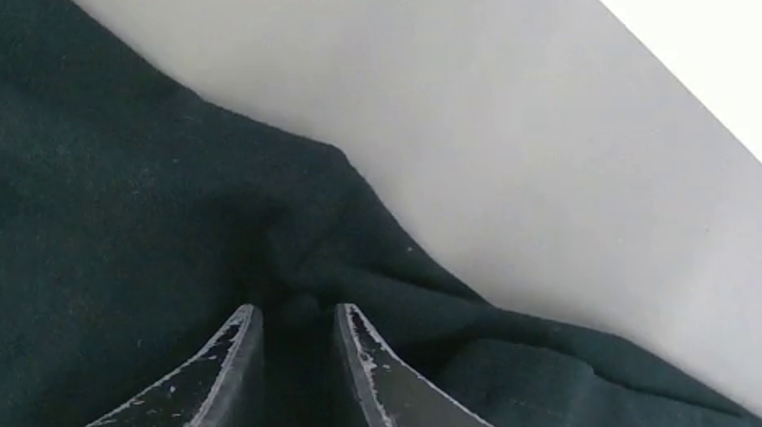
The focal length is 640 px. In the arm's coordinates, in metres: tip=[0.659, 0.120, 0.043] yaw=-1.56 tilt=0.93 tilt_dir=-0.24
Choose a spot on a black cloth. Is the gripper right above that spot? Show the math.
Black cloth: pixel (30, 221)
Going straight down, the gripper lands at: (290, 314)
Gap right in the picture ≈ -0.059 m
Gap up in the picture ≈ 0.022 m
Picture right, in the arm's axes = (cos(yaw), sin(yaw)) = (cos(-1.56), sin(-1.56)) = (0.011, -1.000)
Picture up, in the arm's axes = (-sin(yaw), cos(yaw)) = (1.000, 0.011)
Move = gap right * picture right + gap up * picture up = -0.059 * (0.011, -1.000) + 0.022 * (1.000, 0.011) = (0.021, 0.059) m
Goal = tip + move = (0.659, 0.120) + (0.021, 0.059) = (0.680, 0.179) m
Length of the move = sqrt(0.021^2 + 0.059^2) = 0.063 m
Lined up (within 0.02 m)? 0.063 >= 0.02, so no
